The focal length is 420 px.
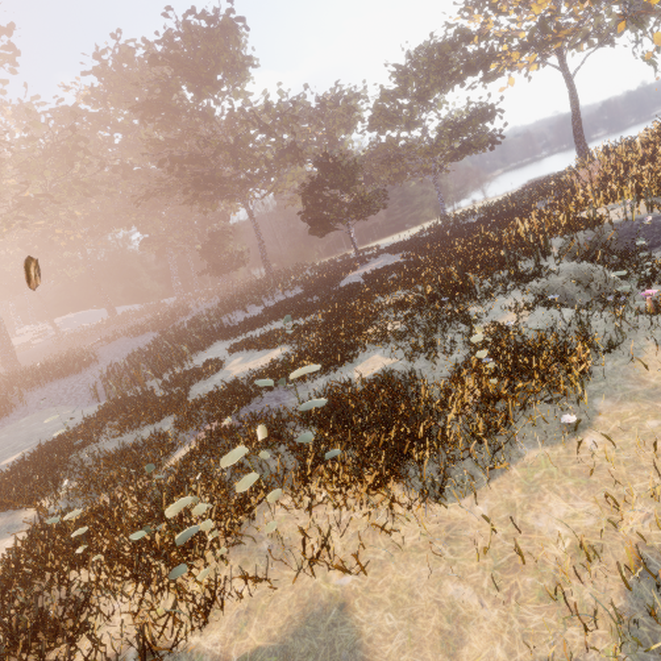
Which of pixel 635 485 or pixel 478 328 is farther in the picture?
pixel 478 328

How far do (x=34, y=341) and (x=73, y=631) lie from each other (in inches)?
3090

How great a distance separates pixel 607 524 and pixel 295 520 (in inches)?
166

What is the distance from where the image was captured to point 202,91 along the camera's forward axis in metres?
39.6

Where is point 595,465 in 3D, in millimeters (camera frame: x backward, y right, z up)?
(-5667, 3527, -1774)

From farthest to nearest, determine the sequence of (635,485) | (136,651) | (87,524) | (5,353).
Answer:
(5,353), (87,524), (136,651), (635,485)

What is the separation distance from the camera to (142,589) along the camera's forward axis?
6511 mm

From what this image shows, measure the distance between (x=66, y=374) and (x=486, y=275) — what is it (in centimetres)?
3244

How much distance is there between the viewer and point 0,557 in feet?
30.4

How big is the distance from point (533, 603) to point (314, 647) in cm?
239

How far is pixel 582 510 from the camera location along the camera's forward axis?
519cm

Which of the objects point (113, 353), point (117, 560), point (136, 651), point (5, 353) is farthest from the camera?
point (5, 353)

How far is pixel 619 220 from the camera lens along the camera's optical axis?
17.4m

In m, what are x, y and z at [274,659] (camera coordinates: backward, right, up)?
(-4.89, -0.61, -3.57)

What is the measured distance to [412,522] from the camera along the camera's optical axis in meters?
5.99

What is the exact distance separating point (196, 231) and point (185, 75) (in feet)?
91.6

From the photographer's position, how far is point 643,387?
21.8 feet

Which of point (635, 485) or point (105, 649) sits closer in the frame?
point (635, 485)

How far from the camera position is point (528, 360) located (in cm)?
846

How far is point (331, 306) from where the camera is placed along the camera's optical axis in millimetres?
20560

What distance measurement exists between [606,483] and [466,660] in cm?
271

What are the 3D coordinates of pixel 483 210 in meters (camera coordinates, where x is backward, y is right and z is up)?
(-34.98, 13.08, 10.32)

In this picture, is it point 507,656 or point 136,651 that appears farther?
point 136,651
